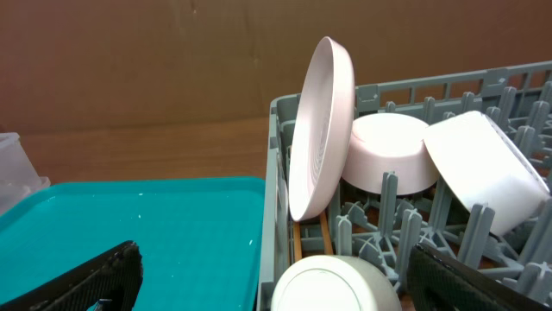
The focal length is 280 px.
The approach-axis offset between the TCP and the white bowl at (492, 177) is 4.6 inches.
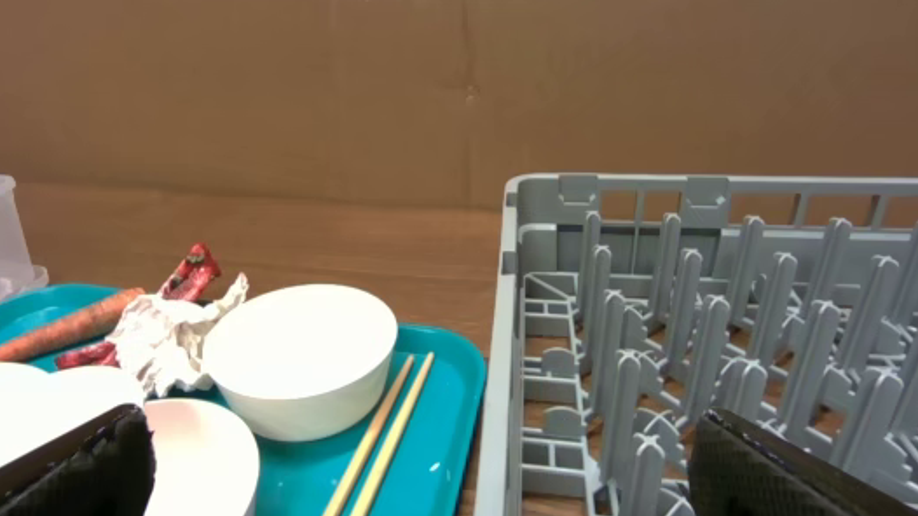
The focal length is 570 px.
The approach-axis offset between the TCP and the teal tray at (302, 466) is 6.3 inches.
